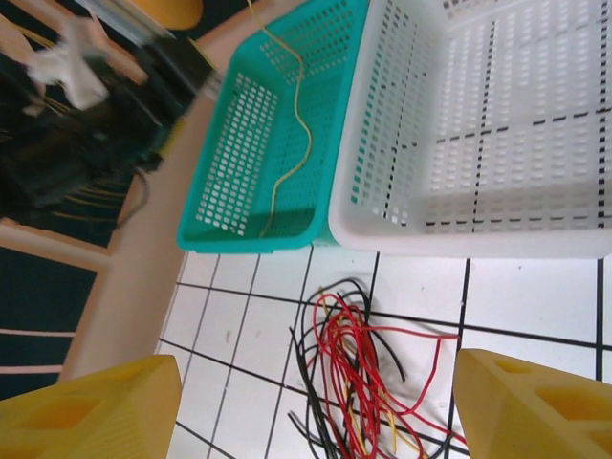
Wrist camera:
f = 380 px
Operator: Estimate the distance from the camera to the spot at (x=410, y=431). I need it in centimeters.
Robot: around 33.1 cm
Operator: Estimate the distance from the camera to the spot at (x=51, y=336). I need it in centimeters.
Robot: around 59.8 cm
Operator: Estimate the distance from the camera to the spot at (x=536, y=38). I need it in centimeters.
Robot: around 38.3 cm
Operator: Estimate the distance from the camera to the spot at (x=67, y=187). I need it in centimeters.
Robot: around 28.5 cm
